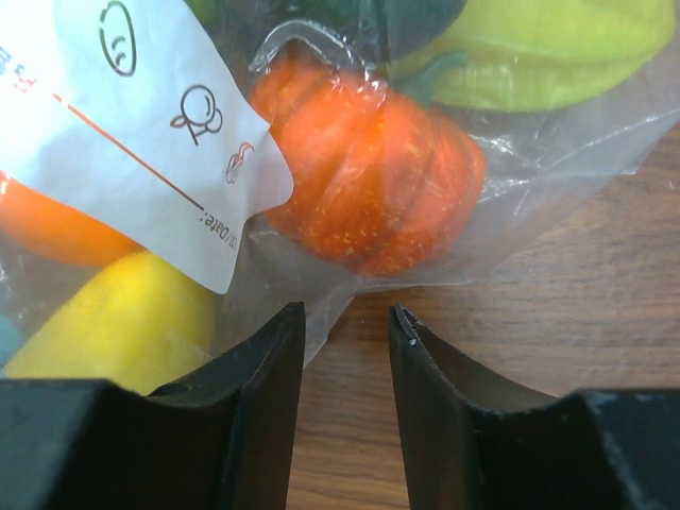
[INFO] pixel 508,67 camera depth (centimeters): 15
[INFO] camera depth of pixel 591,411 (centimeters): 3
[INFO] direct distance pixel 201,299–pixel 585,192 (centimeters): 15
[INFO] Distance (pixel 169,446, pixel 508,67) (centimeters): 15
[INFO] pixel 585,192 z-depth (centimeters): 17
